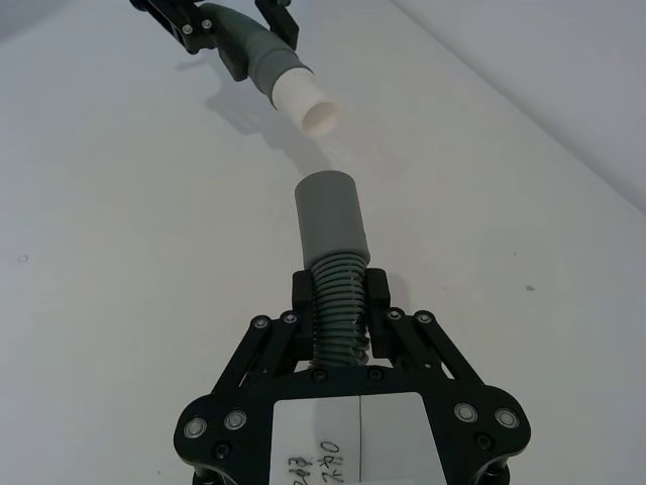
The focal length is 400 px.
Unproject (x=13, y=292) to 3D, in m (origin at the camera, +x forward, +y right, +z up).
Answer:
(0.256, -0.203, -0.033)

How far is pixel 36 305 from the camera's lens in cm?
25.2

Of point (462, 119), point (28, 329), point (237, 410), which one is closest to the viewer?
point (237, 410)

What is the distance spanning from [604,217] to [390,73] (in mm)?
249

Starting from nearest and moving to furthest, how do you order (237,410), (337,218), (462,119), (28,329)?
(237,410) < (337,218) < (28,329) < (462,119)

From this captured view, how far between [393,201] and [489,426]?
0.231 meters

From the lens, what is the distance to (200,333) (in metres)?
0.245

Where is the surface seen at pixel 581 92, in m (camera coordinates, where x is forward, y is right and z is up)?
(0.392, 0.257, 0.150)

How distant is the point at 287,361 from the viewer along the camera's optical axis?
0.142 meters

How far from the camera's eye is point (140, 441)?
208 millimetres

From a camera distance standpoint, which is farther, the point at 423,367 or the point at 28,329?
the point at 28,329

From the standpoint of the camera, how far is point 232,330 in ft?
0.808

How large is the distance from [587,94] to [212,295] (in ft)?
1.313

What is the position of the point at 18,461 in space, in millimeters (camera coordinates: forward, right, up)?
(200, -156, -111)

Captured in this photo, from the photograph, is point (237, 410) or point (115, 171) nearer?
point (237, 410)

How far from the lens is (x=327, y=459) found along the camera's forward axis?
0.305 feet

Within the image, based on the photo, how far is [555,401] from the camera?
23.0 cm

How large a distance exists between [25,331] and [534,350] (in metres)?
0.317

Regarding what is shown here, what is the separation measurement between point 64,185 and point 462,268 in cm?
31.3

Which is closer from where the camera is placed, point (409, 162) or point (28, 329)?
point (28, 329)

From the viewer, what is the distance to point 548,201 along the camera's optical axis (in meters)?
0.331

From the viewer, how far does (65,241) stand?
28.1 cm

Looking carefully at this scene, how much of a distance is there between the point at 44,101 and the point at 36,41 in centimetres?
11.3
